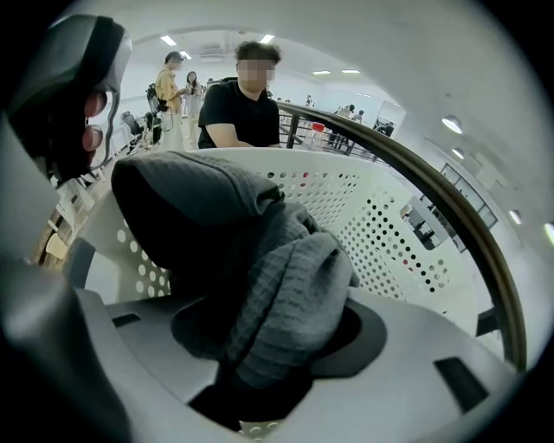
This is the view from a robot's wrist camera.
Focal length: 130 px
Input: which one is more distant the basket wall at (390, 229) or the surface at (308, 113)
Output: I think the surface at (308, 113).
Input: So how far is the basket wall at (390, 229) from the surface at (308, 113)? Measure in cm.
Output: I get 78.1 cm.
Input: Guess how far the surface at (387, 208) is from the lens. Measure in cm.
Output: That's 18.2 cm.
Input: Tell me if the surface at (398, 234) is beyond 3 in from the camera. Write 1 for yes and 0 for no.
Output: 1
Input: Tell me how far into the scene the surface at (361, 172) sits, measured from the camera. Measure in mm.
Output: Looks like 190 mm.
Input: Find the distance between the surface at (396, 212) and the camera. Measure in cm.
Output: It's about 16.8 cm away.
